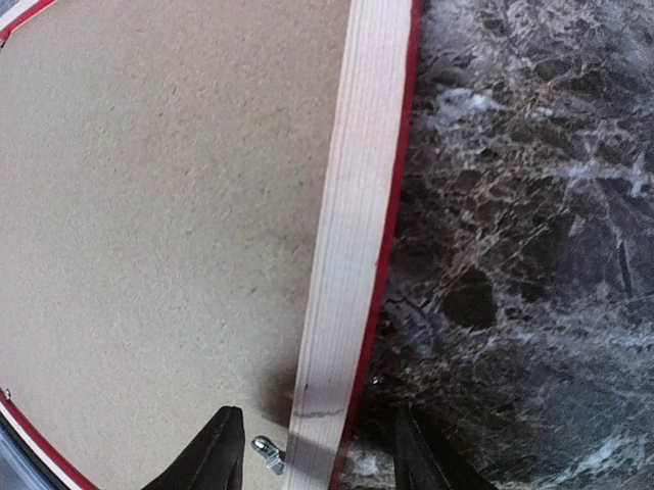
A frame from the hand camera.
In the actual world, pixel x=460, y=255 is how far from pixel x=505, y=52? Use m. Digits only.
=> 0.061
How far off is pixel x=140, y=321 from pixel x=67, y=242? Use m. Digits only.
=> 0.065
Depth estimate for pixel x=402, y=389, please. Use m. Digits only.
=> 0.099
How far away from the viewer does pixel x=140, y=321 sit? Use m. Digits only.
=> 0.131
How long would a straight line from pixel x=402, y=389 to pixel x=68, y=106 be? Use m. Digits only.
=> 0.201
